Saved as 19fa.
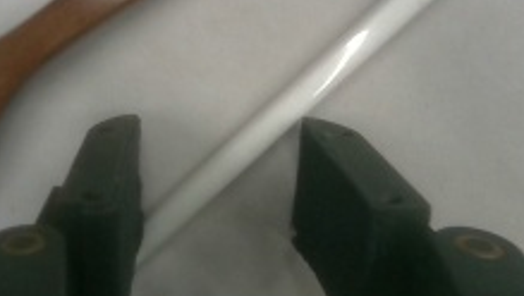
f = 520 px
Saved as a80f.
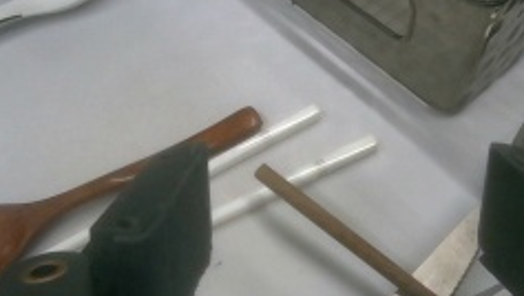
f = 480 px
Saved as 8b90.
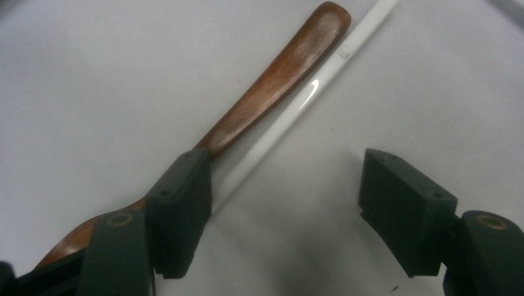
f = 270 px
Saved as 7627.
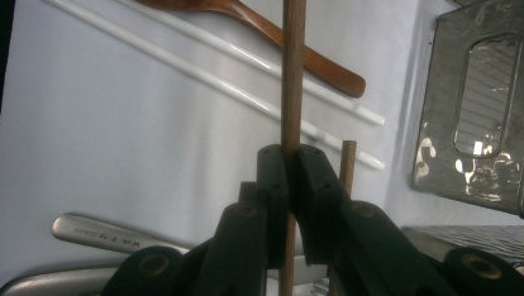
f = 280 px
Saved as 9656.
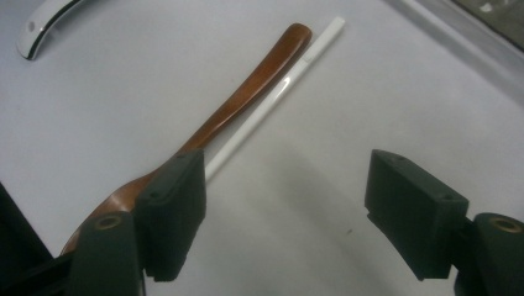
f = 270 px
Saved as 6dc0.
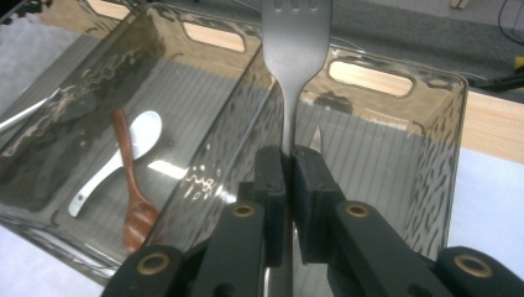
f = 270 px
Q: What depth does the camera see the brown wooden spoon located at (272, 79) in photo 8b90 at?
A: 0.110 m
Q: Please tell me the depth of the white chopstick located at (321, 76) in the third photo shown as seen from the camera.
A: 0.113 m
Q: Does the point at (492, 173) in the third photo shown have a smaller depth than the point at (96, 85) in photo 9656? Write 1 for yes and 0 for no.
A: 1
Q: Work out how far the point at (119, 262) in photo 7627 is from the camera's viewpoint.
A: 0.137 m
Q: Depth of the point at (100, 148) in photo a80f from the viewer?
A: 0.258 m
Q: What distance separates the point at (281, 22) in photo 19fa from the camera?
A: 0.109 m
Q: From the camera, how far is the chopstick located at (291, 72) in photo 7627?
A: 0.079 m
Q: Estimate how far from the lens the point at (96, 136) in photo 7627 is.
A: 0.130 m
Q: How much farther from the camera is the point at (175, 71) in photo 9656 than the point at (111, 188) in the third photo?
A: 0.045 m
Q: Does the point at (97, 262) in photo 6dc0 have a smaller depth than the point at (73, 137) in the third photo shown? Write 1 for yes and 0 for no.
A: 0
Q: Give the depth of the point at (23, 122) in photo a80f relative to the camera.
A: 0.273 m
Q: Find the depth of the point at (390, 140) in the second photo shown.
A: 0.241 m
